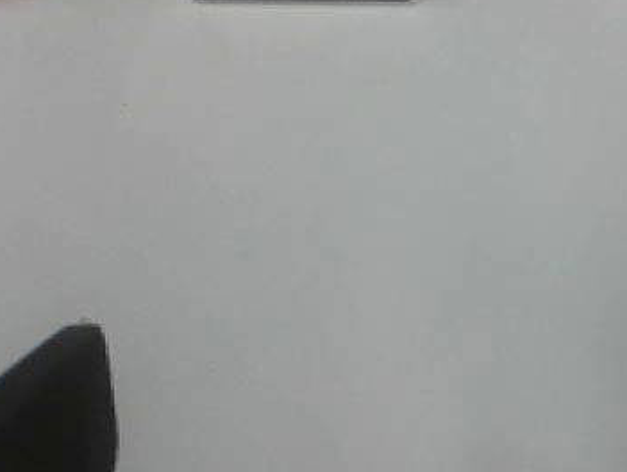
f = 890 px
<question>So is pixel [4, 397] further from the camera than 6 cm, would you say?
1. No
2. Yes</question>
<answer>2.</answer>
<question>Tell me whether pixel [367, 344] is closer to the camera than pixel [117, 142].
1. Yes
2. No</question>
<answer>1.</answer>
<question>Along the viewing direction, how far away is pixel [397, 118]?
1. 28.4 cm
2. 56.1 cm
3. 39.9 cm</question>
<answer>3.</answer>
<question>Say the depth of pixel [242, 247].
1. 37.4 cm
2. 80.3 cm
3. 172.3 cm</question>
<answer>1.</answer>
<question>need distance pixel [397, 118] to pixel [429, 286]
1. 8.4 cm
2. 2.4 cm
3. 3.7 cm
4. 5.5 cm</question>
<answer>1.</answer>
